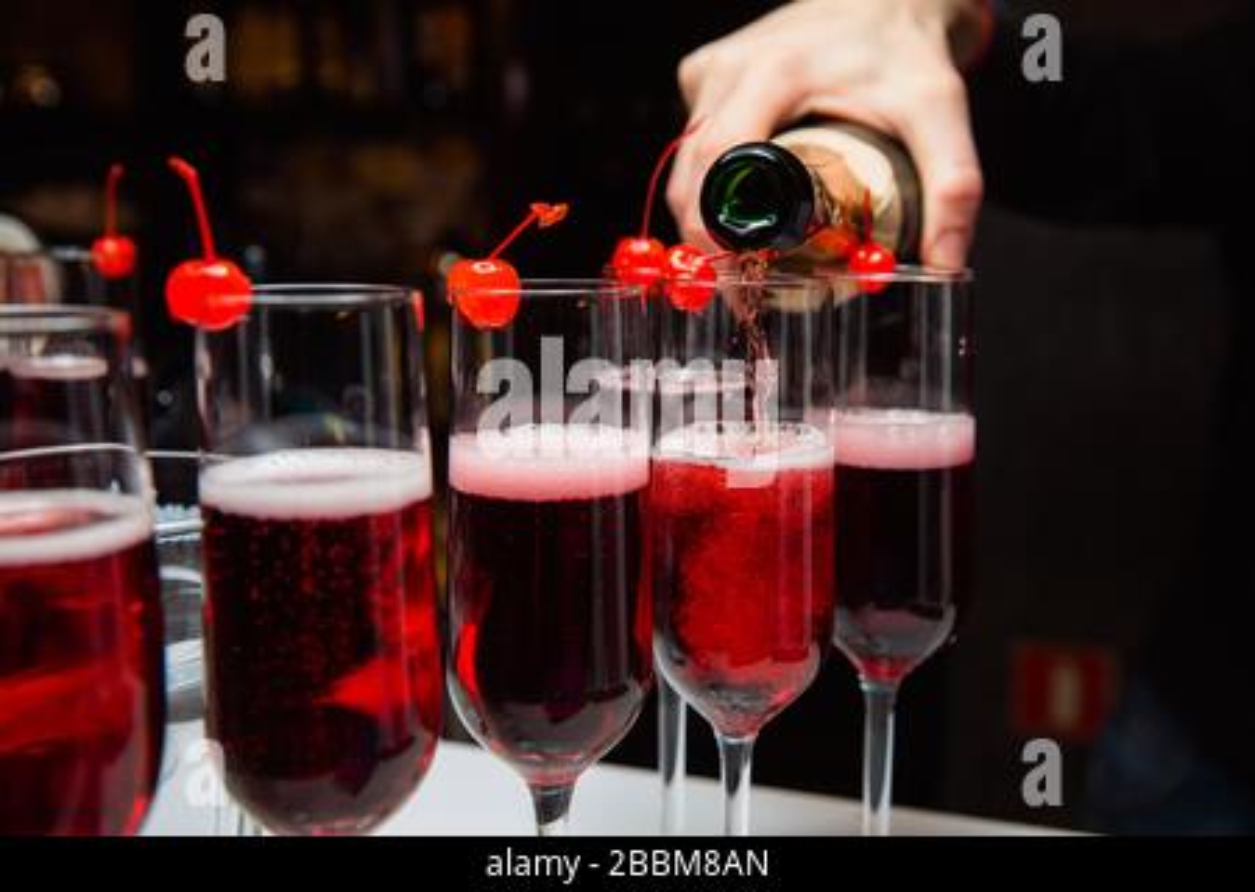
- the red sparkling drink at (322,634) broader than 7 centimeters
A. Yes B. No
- B
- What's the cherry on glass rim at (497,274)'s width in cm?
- 1.8 centimeters
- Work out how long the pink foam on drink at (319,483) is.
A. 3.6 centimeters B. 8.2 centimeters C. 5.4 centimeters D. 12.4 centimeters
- C
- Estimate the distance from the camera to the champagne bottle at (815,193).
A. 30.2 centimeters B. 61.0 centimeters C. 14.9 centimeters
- B
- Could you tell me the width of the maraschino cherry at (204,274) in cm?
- 1.7 centimeters
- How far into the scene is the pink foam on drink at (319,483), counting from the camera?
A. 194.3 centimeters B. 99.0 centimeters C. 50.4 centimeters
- C
